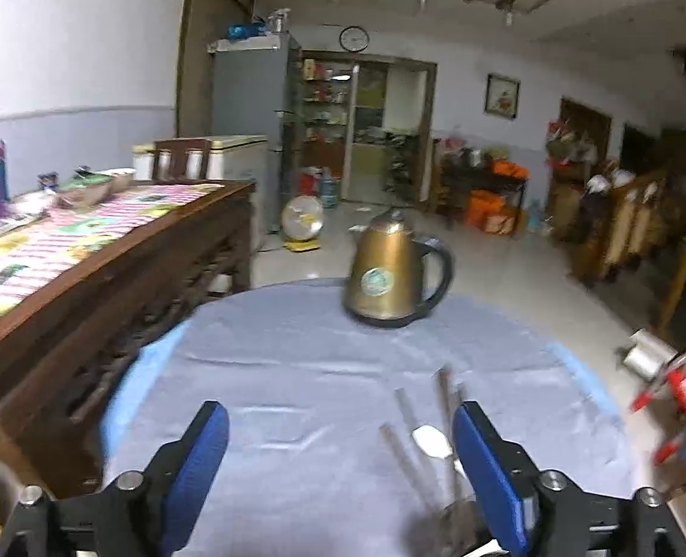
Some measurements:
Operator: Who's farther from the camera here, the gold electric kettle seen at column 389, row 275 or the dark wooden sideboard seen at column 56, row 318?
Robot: That's the gold electric kettle.
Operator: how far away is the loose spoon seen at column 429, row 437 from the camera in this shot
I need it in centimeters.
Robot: 46.8 cm.
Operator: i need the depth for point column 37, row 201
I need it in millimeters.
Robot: Estimated at 669 mm.
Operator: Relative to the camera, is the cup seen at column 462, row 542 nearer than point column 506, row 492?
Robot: Nope
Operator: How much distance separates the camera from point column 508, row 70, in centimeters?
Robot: Maybe 401.1 cm.
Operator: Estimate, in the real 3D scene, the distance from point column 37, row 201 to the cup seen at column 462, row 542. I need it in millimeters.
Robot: 1055 mm
